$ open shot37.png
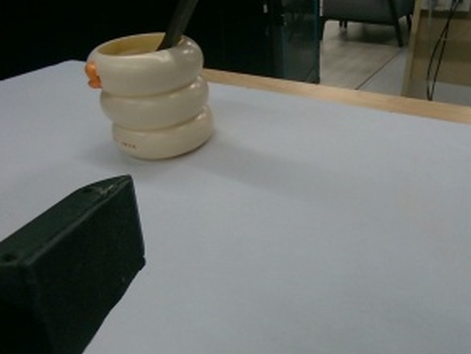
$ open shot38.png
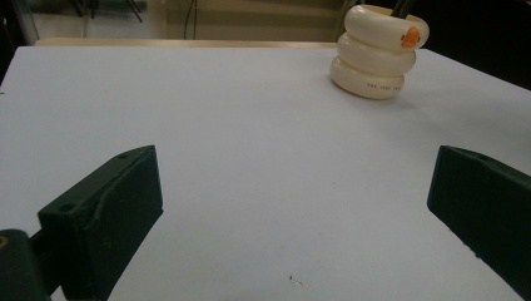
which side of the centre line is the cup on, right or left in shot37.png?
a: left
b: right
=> a: left
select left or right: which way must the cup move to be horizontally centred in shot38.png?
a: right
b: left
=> b: left
